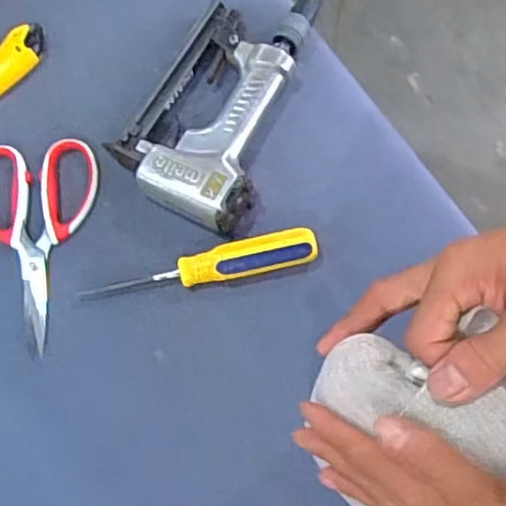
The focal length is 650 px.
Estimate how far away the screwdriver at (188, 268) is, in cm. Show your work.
Opposite edges: (79, 296), (317, 243)
Real size across the view: about 20.1 cm
Size in pixels = sqrt((317 - 79)^2 + (296 - 243)^2) = 244 px
Distance from the camera = focal length * real size / size in pixels = 650 * 20.1 / 244 = 53.5 cm
